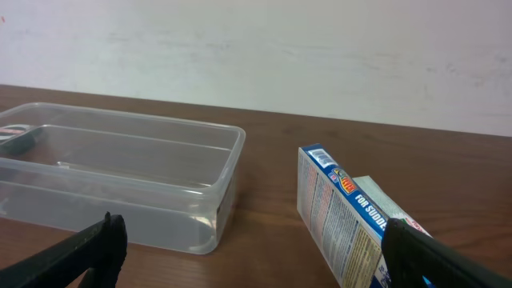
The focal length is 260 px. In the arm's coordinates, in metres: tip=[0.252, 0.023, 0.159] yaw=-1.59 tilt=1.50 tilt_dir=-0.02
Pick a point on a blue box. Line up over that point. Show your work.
Blue box: pixel (340, 216)
Where the gripper would land: below the picture
Offset right in the picture ~ 0.078 m
Offset up in the picture ~ 0.107 m
Picture right, in the arm's axes = (cos(yaw), sin(yaw)) = (cos(-1.59), sin(-1.59)) = (-0.019, -1.000)
Picture up, in the arm's axes = (-sin(yaw), cos(yaw)) = (1.000, -0.019)
Move = offset right * picture right + offset up * picture up = 0.078 * (-0.019, -1.000) + 0.107 * (1.000, -0.019) = (0.106, -0.080) m
Goal = tip + move = (0.252, 0.023) + (0.106, -0.080) = (0.358, -0.057) m
Distance to move = sqrt(0.106**2 + (-0.080)**2) = 0.133 m
Lined up before moving (within 0.02 m)? 0.133 >= 0.02, so no
